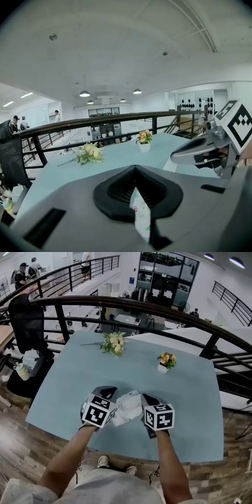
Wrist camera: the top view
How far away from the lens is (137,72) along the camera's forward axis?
365.4 cm

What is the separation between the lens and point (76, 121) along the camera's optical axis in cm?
61.7

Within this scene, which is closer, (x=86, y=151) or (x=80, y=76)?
(x=86, y=151)

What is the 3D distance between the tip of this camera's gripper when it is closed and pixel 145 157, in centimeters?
35.4

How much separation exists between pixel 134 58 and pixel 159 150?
383.3cm

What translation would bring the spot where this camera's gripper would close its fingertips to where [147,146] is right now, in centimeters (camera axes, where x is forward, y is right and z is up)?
(35.8, 12.3, -8.0)

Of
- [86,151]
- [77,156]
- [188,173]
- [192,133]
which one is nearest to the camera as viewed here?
[188,173]

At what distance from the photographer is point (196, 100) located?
10.866 ft

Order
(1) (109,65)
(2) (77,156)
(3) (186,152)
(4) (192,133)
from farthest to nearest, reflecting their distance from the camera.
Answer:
(1) (109,65)
(4) (192,133)
(2) (77,156)
(3) (186,152)

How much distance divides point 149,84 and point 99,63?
10.326ft

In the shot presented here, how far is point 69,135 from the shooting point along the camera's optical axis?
12.924ft

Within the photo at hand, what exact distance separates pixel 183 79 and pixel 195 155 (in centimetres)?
403.2

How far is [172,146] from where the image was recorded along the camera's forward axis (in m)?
0.498

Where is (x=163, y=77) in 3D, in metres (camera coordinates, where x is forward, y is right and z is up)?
(3.255, 1.916, 2.612)

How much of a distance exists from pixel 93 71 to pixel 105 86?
1803 millimetres

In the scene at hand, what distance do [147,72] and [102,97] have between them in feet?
12.646

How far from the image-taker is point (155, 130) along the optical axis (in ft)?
3.157

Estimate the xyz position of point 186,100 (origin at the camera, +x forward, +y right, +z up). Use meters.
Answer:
(4.022, 4.155, 1.836)

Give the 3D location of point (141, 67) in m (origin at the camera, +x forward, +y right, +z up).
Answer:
(3.254, 0.767, 3.066)

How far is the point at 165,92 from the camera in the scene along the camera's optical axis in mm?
4062

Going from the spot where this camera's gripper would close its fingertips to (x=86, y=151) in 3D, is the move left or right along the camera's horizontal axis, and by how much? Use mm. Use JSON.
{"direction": "left", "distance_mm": 273}

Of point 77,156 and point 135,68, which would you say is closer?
point 77,156

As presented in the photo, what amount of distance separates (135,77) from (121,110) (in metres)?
3.308

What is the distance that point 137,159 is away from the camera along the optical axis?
1.348ft

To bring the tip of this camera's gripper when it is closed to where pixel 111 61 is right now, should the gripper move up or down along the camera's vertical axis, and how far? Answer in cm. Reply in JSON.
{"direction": "up", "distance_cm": 292.1}

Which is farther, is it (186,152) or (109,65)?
(109,65)

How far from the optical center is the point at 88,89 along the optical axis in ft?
15.420
